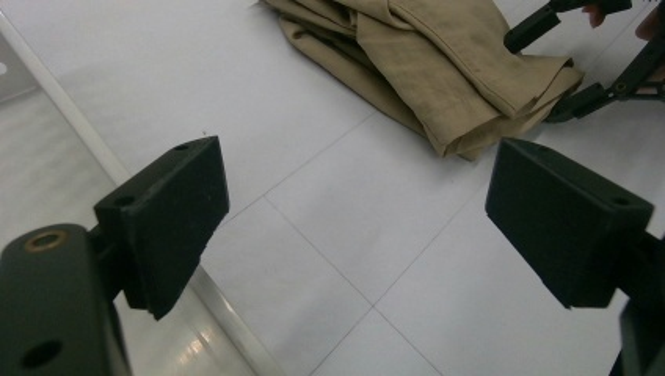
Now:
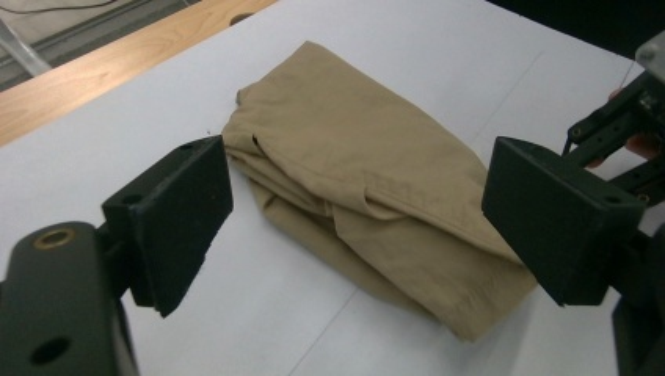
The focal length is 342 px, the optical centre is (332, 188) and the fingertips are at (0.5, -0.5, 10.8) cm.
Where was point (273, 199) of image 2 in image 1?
[302, 33]
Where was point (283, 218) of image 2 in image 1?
[309, 45]
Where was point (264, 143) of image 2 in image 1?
out of view
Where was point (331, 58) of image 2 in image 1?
out of view
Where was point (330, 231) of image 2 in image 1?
[352, 56]
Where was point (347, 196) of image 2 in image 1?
[372, 3]
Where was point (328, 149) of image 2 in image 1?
out of view
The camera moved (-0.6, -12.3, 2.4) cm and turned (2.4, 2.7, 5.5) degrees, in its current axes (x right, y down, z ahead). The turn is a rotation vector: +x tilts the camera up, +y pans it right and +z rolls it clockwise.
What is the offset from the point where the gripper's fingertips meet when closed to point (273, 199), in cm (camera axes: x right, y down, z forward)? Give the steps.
Match in image 1: (302, 33)
Lens distortion: small
Corrected for the turn = (302, 33) rotated by (-2.4, -2.7, -5.5) degrees = (272, 53)
Disparity in y = 53 - 199 = -146 px
Pixels from centre = 53 - 188 = -135 px
Depth = (focal length * move down - pixels from centre * move ahead) / disparity = (342 * (-12.3) - (-135) * 2.4) / (-146) = (-4206.6 - (-324)) / (-146) = -3882.6 / (-146) = 26.6 cm
Right of the camera = (x - centre x) * depth / focal length = (273 - 332) * 26.6 / 342 = -4.6 cm
Down from the camera = (y - centre y) * depth / focal length = (199 - 188) * 26.6 / 342 = 0.9 cm
From the fingertips = (right, down, depth) - fingertips = (-4.6, 0.9, 26.6) - (0.5, -0.5, 10.8) = (-5.1, 1.4, 15.8) cm
If I closed now, would that point be between the fingertips? no
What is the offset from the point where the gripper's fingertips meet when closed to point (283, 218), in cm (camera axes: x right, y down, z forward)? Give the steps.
Match in image 1: (309, 45)
Lens distortion: small
Corrected for the turn = (309, 45) rotated by (-2.4, -2.7, -5.5) degrees = (280, 64)
Disparity in y = 64 - 218 = -154 px
Pixels from centre = 64 - 188 = -124 px
Depth = (focal length * move down - pixels from centre * move ahead) / disparity = (342 * (-12.3) - (-124) * 2.4) / (-154) = (-4206.6 - (-297.6)) / (-154) = -3909 / (-154) = 25.4 cm
Right of the camera = (x - centre x) * depth / focal length = (283 - 332) * 25.4 / 342 = -3.6 cm
Down from the camera = (y - centre y) * depth / focal length = (218 - 188) * 25.4 / 342 = 2.2 cm
From the fingertips = (right, down, depth) - fingertips = (-3.6, 2.2, 25.4) - (0.5, -0.5, 10.8) = (-4.1, 2.7, 14.6) cm
If I closed now, would that point be between the fingertips? no
